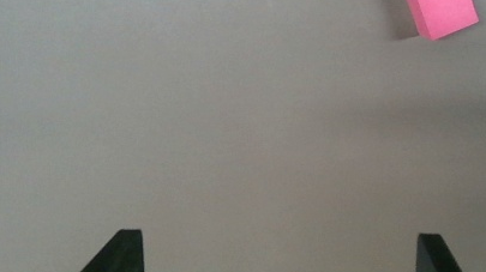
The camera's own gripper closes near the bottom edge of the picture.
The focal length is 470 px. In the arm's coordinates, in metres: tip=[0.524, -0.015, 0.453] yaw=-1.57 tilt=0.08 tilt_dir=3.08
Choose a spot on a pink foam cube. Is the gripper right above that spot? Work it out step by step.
Pink foam cube: at (441, 4)
Where the gripper would land: (303, 72)
Error right in the image ≈ 0.161 m
Error up in the image ≈ 0.087 m
Image right, in the arm's axes = (cos(yaw), sin(yaw)) = (cos(-1.57), sin(-1.57)) = (0.001, -1.000)
Image up, in the arm's axes = (-sin(yaw), cos(yaw)) = (1.000, 0.001)
Move = error right · image right + error up · image up = 0.161 · (0.001, -1.000) + 0.087 · (1.000, 0.001) = (0.087, -0.161) m
Target = tip + move = (0.524, -0.015) + (0.087, -0.161) = (0.611, -0.176) m
Length of the move = √(0.087² + (-0.161)²) = 0.183 m
Lined up (within 0.02 m)? 0.183 ≥ 0.02, so no
